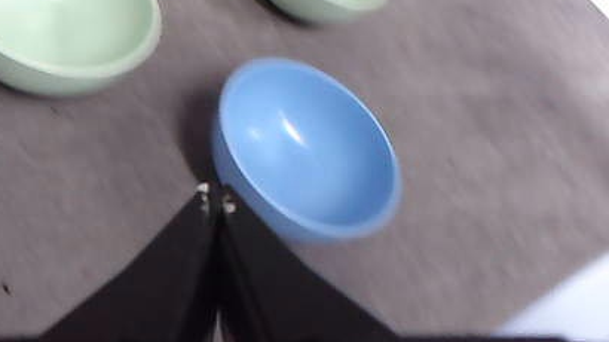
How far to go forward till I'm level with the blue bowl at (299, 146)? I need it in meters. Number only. 0.342
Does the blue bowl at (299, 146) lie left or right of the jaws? right
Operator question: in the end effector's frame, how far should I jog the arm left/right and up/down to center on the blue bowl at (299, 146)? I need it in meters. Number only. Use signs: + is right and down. (0.063, 0.158)
